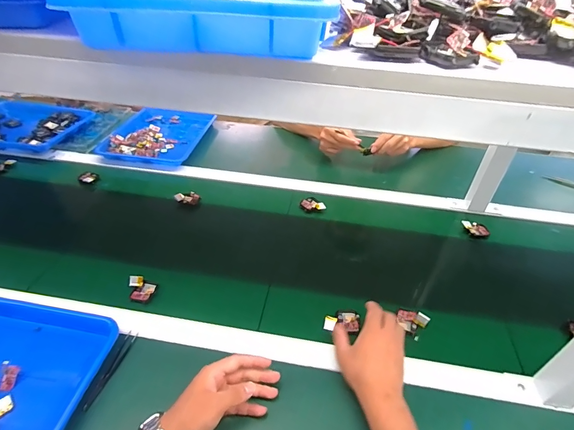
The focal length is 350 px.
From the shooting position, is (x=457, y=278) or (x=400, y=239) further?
(x=400, y=239)

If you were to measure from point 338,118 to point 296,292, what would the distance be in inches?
15.25

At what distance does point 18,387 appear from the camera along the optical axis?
1.531 feet

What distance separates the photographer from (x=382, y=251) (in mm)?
1225

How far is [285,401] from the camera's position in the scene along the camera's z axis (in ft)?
1.546

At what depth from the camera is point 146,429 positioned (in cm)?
39.8

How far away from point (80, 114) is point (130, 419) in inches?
34.74

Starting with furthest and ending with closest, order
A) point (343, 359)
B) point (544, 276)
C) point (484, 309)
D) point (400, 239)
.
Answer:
point (400, 239) > point (484, 309) > point (544, 276) > point (343, 359)

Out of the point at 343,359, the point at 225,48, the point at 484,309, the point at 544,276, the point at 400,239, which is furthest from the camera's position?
the point at 400,239

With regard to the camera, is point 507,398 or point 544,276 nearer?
point 507,398

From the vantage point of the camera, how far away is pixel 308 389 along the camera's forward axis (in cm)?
48.1

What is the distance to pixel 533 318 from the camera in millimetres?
721

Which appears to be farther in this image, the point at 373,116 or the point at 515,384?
the point at 515,384

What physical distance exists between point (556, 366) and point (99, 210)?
0.902m

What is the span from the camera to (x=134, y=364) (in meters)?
0.514

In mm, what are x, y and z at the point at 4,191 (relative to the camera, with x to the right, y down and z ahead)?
(-684, -57, 848)

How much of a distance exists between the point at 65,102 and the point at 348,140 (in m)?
0.901

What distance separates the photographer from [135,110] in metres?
1.105

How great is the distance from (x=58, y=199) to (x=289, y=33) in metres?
0.785

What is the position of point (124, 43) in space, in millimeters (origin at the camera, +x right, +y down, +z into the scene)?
(-131, -139, 283)

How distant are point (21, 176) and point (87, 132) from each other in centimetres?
21.1

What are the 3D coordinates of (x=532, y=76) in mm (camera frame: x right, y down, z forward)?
(203, -114, 289)

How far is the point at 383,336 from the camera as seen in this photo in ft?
1.586
